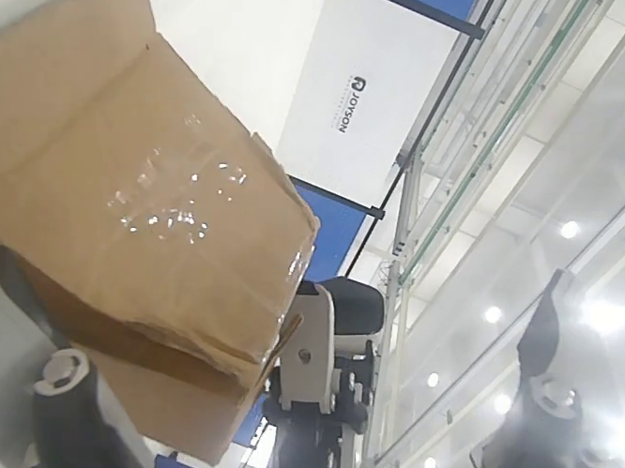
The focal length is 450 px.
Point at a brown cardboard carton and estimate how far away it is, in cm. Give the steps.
Location: (81, 143)
Opposite edges: (1, 31), (263, 372)
Size in the image = √((263 - 1)² + (372 - 31)²) = 430 px
Real size ≈ 10.4 cm
Distance = focal length · real size / size in the image = 450 · 10.4 / 430 = 10.9 cm
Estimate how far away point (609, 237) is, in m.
4.470
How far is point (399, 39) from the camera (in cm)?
284.1
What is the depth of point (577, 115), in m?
5.338
